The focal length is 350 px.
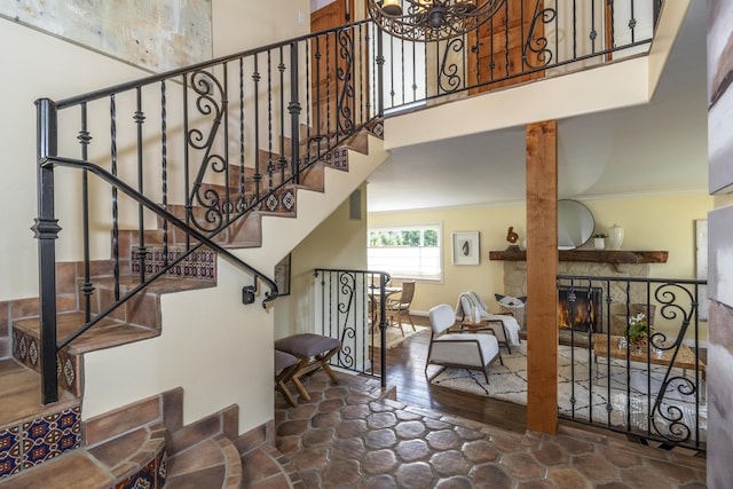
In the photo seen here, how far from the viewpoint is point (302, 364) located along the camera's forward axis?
2766mm

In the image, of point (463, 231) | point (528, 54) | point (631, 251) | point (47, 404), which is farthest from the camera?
point (463, 231)

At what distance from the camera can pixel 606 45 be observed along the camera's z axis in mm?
3166

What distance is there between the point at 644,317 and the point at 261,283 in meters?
5.30

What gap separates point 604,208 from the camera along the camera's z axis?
6.08m

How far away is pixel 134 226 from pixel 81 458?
1.59 m

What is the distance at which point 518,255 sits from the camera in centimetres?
646

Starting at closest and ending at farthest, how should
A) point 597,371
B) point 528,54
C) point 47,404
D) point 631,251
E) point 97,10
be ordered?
point 47,404, point 97,10, point 528,54, point 597,371, point 631,251

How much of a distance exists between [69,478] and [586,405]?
418cm

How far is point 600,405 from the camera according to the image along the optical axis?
361 cm

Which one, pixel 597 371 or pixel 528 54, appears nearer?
pixel 528 54

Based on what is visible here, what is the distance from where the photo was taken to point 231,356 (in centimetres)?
171

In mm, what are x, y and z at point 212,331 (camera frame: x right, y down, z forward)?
(-720, 407, 1623)

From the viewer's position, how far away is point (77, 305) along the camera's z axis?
192cm

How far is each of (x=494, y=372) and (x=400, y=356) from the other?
1.31m

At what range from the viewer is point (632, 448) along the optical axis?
2.01 m

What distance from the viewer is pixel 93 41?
212 cm

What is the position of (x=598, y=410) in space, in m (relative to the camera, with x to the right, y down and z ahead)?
(2.35, 1.68, 3.52)

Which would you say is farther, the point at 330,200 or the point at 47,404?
the point at 330,200

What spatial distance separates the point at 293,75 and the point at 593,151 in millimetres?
2774

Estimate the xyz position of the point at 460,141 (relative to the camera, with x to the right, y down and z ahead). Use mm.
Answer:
(761, -830, 2795)

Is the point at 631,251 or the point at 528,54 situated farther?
the point at 631,251

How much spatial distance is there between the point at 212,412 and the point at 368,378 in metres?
1.82
